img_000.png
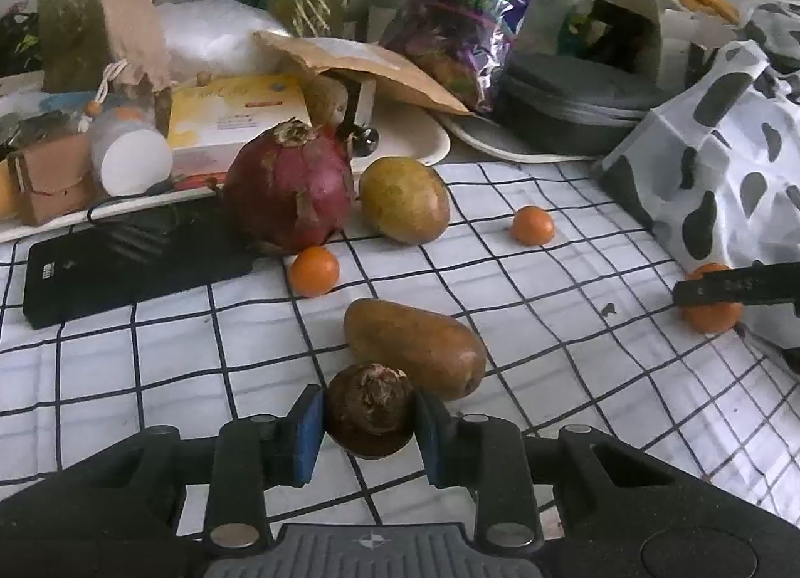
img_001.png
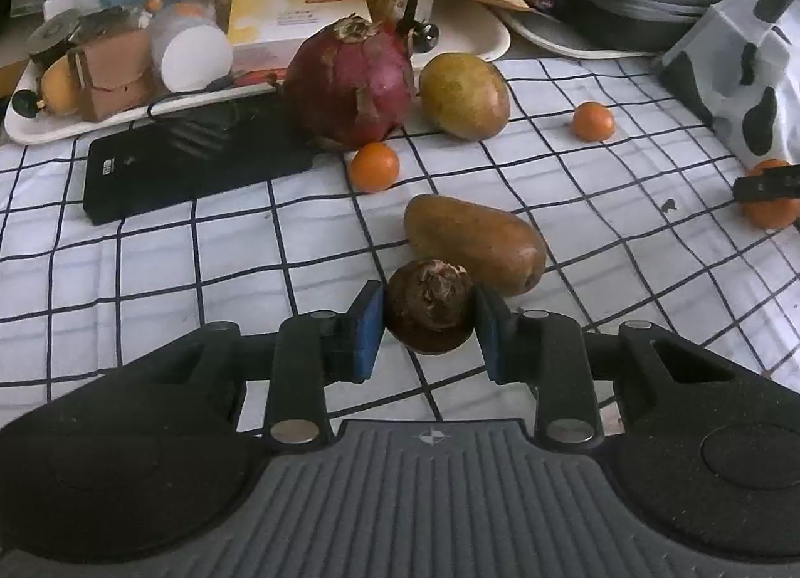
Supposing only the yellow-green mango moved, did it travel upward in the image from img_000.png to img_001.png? Yes.
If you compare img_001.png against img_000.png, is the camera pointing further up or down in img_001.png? Down.
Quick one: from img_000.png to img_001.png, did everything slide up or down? Up.
